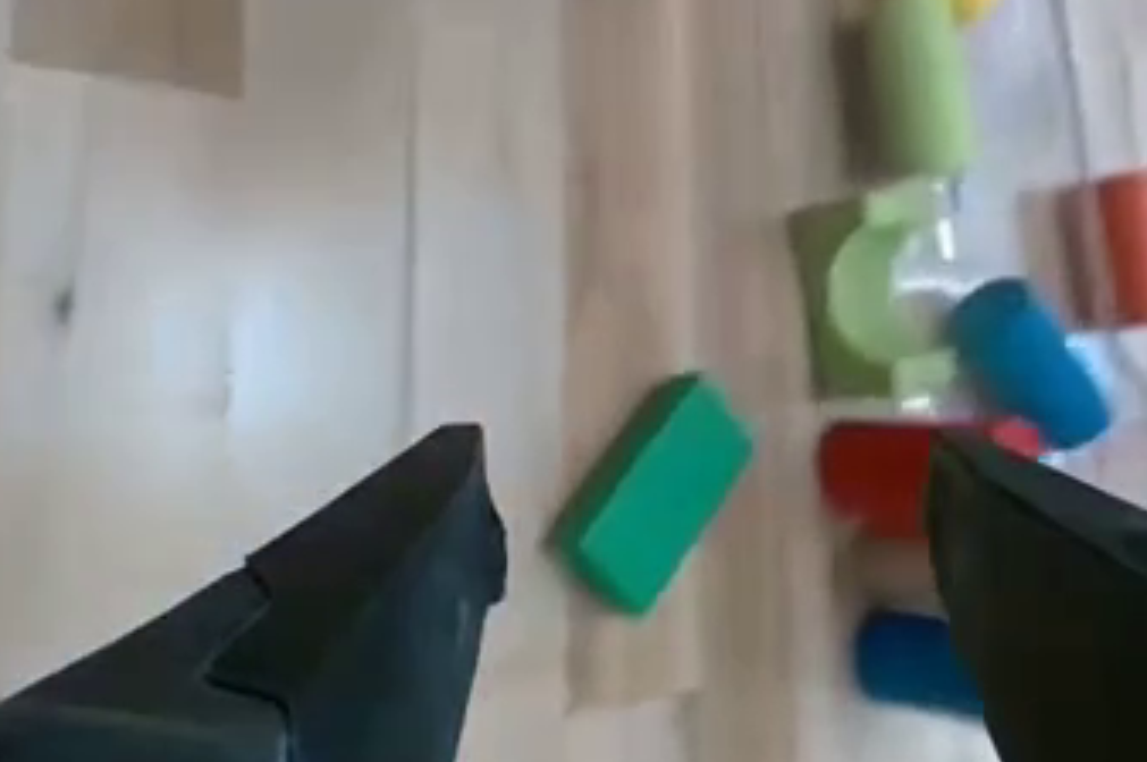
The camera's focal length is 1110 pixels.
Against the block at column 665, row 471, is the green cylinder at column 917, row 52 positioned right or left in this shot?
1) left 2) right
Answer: 2
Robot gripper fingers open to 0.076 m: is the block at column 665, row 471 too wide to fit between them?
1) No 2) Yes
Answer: 1
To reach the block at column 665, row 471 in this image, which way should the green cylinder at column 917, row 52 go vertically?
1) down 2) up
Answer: 1
